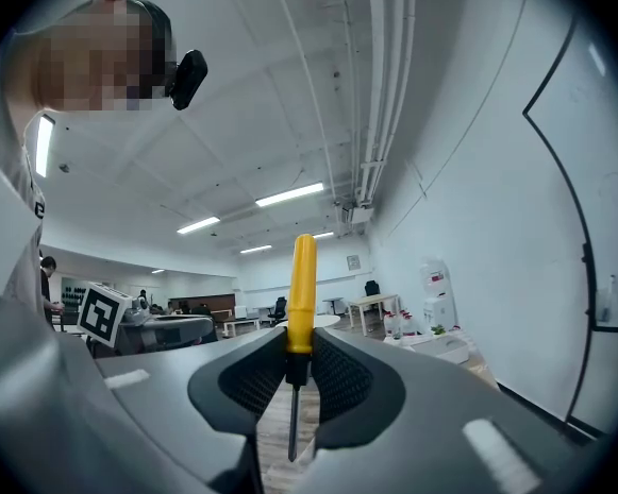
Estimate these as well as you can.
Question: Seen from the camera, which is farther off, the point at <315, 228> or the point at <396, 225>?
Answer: the point at <315, 228>

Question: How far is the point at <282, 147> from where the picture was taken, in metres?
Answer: 2.53 m

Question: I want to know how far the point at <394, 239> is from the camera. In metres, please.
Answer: 3.20 m

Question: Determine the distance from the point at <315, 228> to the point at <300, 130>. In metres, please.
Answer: 3.66 m

